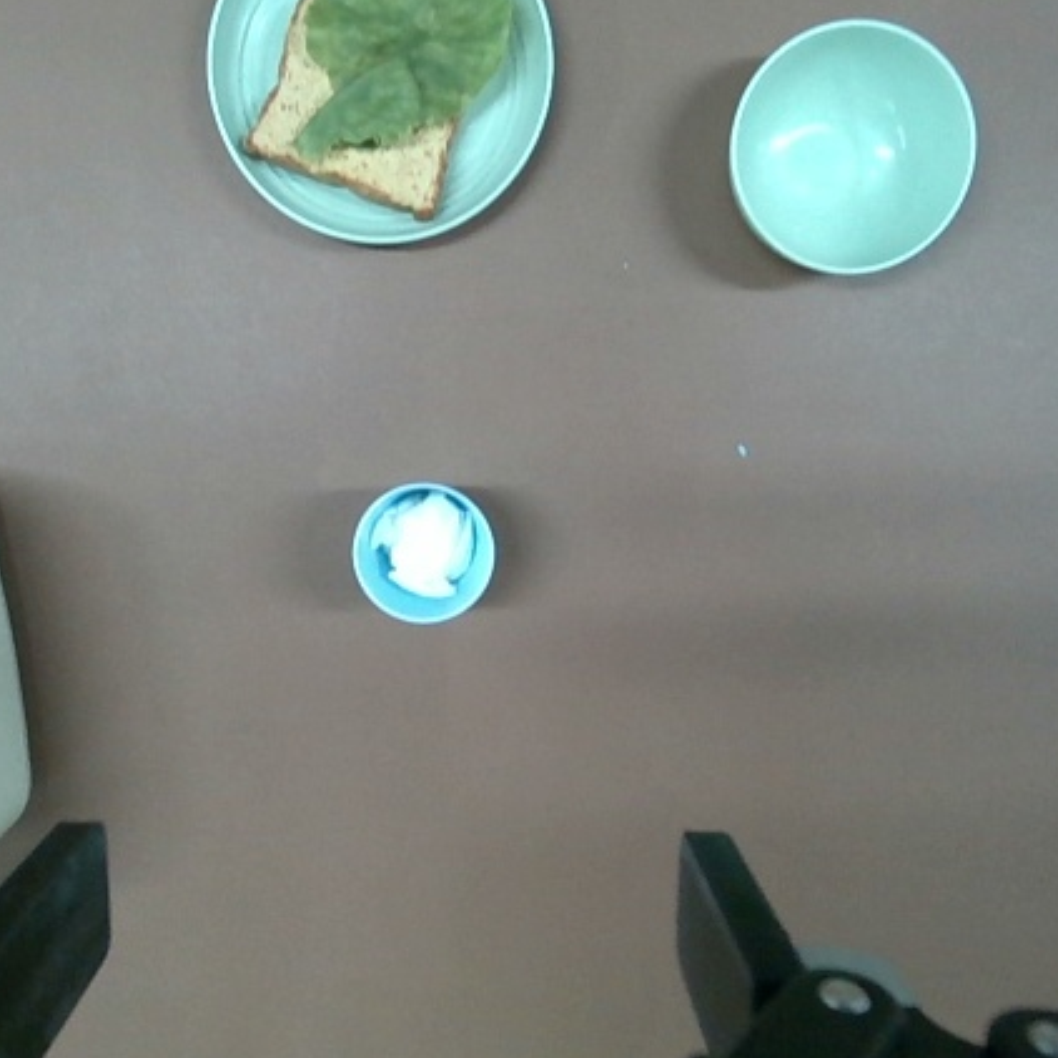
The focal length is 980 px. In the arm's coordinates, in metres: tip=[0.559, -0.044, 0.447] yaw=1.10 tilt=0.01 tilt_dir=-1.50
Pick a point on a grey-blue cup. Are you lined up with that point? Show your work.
Grey-blue cup: pixel (424, 550)
Where the gripper would land: (446, 557)
Gap right in the image ≈ -0.013 m
Gap up in the image ≈ 0.005 m
Image right, in the arm's axes = (cos(yaw), sin(yaw)) = (cos(1.10), sin(1.10)) = (0.454, 0.891)
Image up, in the arm's axes = (-sin(yaw), cos(yaw)) = (-0.891, 0.454)
Move = gap right × image right + gap up × image up = -0.013 × (0.454, 0.891) + 0.005 × (-0.891, 0.454) = (-0.010, -0.009) m
Target = tip + move = (0.559, -0.044) + (-0.010, -0.009) = (0.549, -0.053) m
Distance to move = √((-0.010)² + (-0.009)²) = 0.013 m
Lined up (within 0.02 m)? 0.013 < 0.02, so yes
